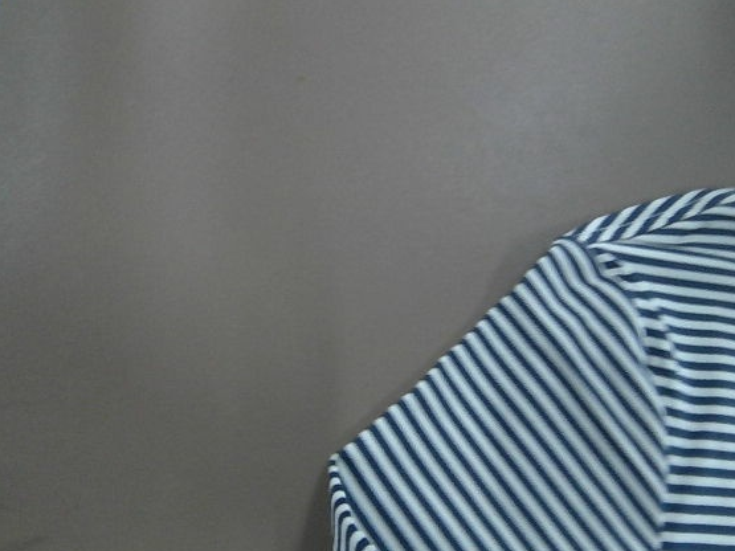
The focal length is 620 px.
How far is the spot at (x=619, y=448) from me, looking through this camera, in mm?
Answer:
About 207mm
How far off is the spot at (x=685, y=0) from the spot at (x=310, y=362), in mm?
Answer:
About 236mm
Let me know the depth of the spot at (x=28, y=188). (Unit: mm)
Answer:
About 219mm
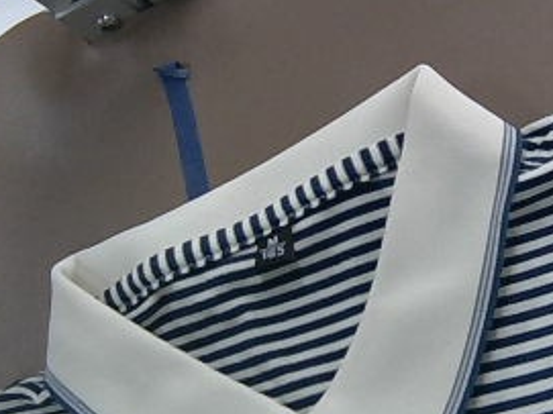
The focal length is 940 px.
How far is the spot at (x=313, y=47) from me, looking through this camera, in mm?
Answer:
About 357mm
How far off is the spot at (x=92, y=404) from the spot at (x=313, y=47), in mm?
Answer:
About 151mm
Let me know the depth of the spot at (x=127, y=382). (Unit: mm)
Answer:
About 336mm
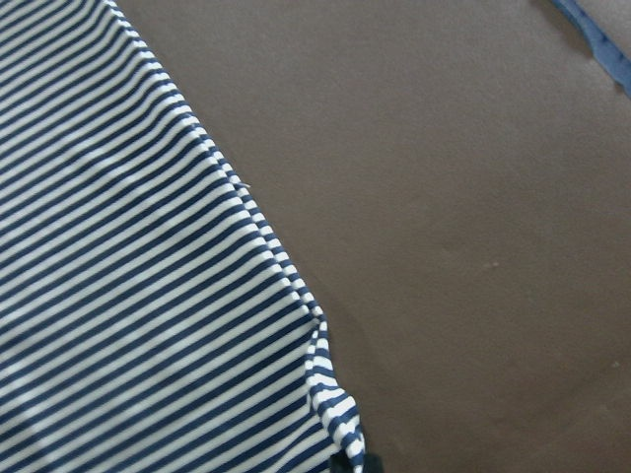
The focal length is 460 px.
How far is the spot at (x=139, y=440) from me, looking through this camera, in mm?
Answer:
About 174mm
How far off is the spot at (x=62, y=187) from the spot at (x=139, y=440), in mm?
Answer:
About 111mm
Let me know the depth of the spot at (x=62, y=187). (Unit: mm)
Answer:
About 199mm
